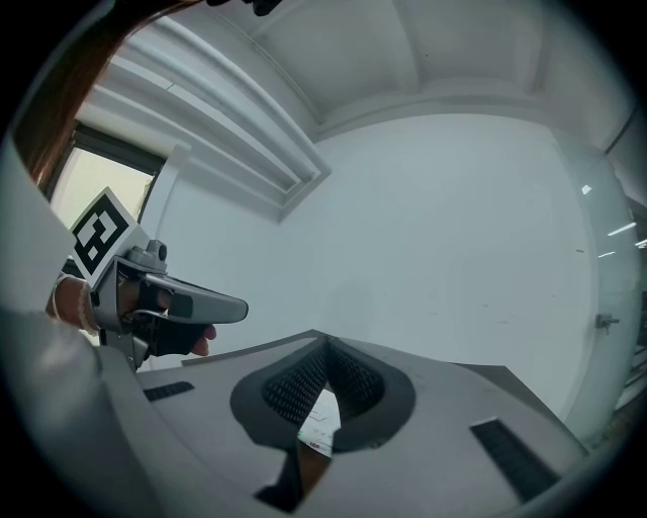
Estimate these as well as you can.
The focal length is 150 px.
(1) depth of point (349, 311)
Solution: ~3.2 ft.
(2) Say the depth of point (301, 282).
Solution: ~4.0 ft.
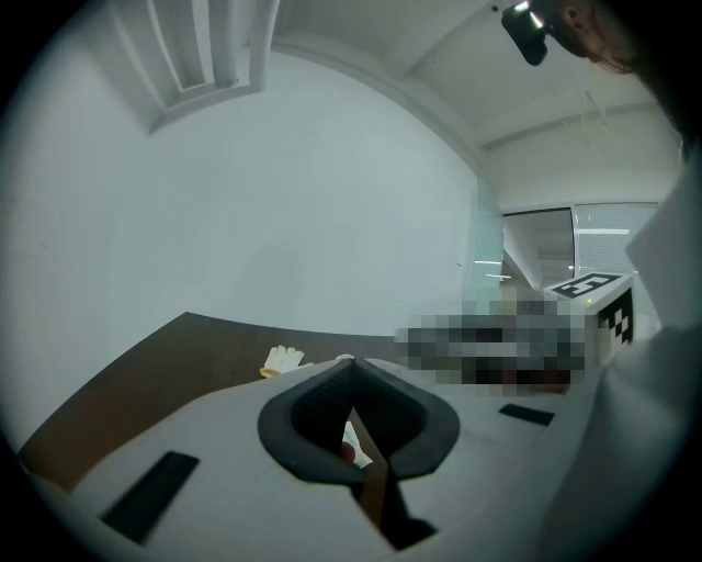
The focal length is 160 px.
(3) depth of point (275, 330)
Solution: ~2.4 ft.
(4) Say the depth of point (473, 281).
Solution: ~5.1 ft.
